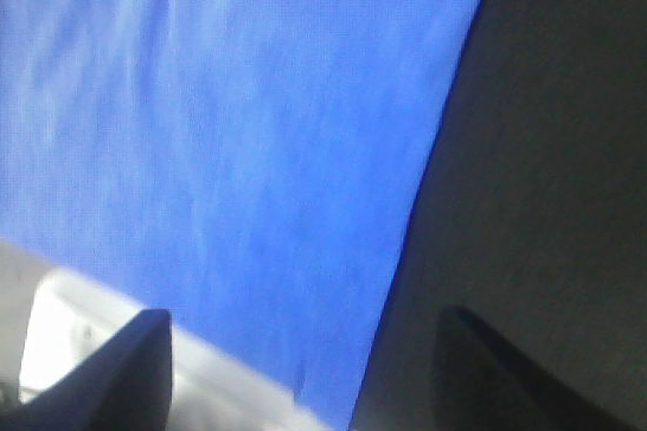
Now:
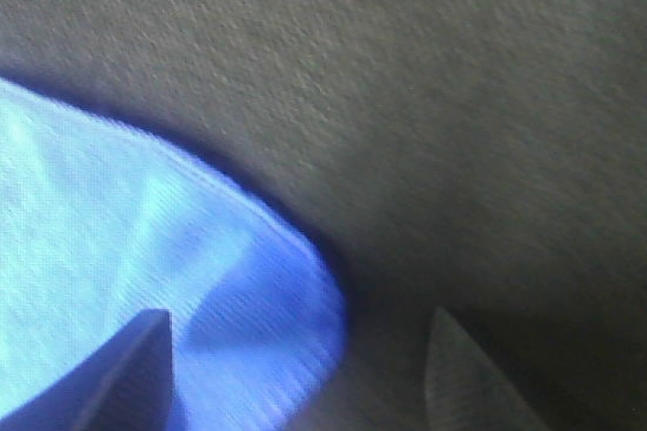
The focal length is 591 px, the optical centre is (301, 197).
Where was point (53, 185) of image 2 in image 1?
out of view
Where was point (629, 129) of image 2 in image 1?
out of view
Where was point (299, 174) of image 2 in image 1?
out of view
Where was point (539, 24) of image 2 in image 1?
out of view
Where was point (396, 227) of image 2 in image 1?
out of view
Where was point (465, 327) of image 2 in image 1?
on the gripper
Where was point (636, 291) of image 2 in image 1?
out of view
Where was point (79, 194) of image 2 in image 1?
out of view
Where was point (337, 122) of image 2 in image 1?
out of view
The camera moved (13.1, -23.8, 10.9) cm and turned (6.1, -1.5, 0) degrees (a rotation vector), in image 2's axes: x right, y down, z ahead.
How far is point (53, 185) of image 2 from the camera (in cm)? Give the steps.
In image 1: out of view, so can't triangulate
Depth ≈ 15.4 cm
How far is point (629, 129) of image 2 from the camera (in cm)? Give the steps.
In image 1: out of view, so can't triangulate
Depth ≈ 10.2 cm
